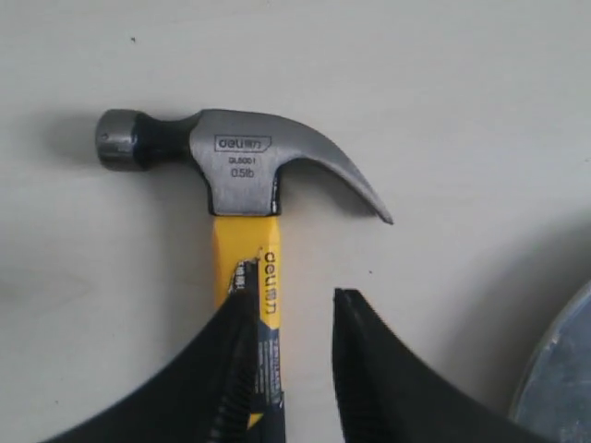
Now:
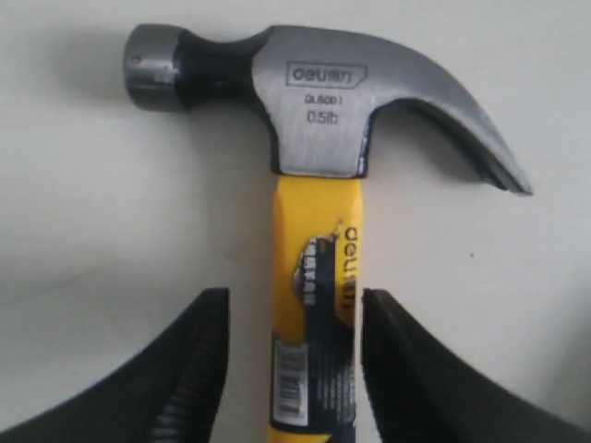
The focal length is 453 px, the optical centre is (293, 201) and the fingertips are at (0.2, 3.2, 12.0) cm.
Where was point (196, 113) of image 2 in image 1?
[151, 172]
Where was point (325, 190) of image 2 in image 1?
[248, 225]
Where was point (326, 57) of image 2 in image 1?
[242, 131]
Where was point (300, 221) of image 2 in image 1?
[231, 249]
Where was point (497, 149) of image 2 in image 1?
[365, 191]
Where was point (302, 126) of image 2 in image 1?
[228, 180]
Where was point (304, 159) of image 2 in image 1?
[231, 203]
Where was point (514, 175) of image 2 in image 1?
[379, 210]
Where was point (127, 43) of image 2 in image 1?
[98, 125]
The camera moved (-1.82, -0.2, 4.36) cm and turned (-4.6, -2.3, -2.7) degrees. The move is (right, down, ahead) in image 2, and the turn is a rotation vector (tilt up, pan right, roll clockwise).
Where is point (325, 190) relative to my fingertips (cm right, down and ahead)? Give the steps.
Same point in image 1: (248, 225)
Lens distortion: small
With the camera's turn undone = (248, 225) rotated by (4.6, 2.3, 2.7) degrees = (266, 187)
Disparity in x = 266 - 325 = -59 px
Pixels from centre = 266 - 293 = -27 px
Depth = (focal length × move right - pixels from centre × move ahead) / disparity = (453 × (-1.82) - (-27) × 4.36) / (-59) = (-824.46 - (-117.72)) / (-59) = -706.74 / (-59) = 12.0 cm
Right of the camera = (x - centre x) × depth / focal length = (325 - 293) × 12.0 / 453 = 0.8 cm
Down from the camera = (y - centre y) × depth / focal length = (190 - 201) × 12.0 / 453 = -0.3 cm
Offset = (right, down, depth) - fingertips = (0.8, -0.3, 12.0) - (0.2, 3.2, 12.0) = (0.6, -3.5, 0.0) cm
Between the fingers? no
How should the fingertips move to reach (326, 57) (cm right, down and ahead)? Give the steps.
Same point in image 1: (242, 131)
Lens distortion: small
With the camera's turn undone = (242, 131) rotated by (4.6, 2.3, 2.7) degrees = (264, 92)
Disparity in x = 264 - 326 = -62 px
Pixels from centre = 264 - 293 = -29 px
Depth = (focal length × move right - pixels from centre × move ahead) / disparity = (453 × (-1.82) - (-29) × 4.36) / (-62) = (-824.46 - (-126.44)) / (-62) = -698.02 / (-62) = 11.3 cm
Right of the camera = (x - centre x) × depth / focal length = (326 - 293) × 11.3 / 453 = 0.8 cm
Down from the camera = (y - centre y) × depth / focal length = (57 - 201) × 11.3 / 453 = -3.6 cm
Offset = (right, down, depth) - fingertips = (0.8, -3.6, 11.3) - (0.2, 3.2, 12.0) = (0.6, -6.8, -0.7) cm
Between the fingers? no
